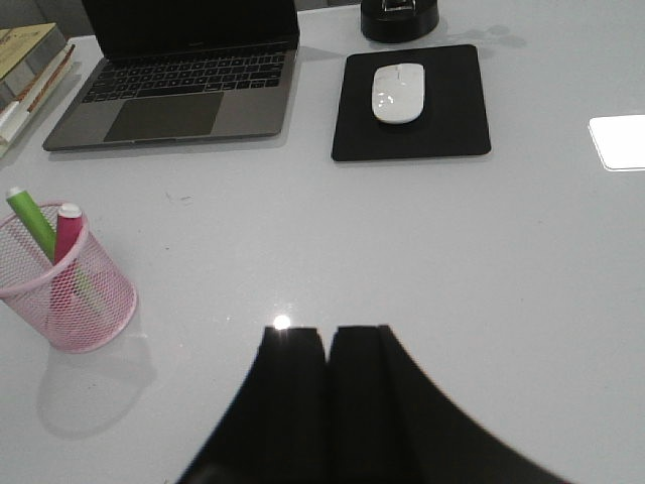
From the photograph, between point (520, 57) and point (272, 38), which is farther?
point (272, 38)

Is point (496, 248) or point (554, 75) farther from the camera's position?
point (554, 75)

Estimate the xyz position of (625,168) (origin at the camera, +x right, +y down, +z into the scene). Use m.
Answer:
(0.280, -0.057, 0.459)

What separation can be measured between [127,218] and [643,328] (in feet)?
1.542

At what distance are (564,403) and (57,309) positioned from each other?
1.207 feet

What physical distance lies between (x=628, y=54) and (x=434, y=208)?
320mm

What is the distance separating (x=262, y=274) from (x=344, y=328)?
0.335 meters

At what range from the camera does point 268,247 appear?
0.465 metres

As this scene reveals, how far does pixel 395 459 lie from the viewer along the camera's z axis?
0.252ft

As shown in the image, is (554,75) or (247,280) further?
(554,75)

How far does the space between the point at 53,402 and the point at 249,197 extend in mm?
249

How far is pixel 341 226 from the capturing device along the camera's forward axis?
18.39 inches

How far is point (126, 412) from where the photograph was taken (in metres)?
0.380

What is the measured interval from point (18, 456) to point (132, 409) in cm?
8.8

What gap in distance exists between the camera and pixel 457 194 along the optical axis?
47.1 cm

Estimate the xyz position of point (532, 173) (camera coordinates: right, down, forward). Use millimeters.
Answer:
(201, -54, 472)

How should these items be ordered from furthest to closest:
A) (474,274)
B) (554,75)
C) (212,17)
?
(212,17)
(554,75)
(474,274)

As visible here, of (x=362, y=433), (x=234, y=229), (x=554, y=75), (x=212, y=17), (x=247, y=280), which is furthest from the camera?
(x=212, y=17)

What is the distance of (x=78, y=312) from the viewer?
0.389 metres

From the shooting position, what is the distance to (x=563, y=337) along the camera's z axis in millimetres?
364

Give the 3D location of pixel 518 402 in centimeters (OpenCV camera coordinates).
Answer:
(13.5, 11.6, 33.8)

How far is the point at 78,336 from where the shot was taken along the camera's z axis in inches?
15.90

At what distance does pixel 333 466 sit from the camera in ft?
0.250
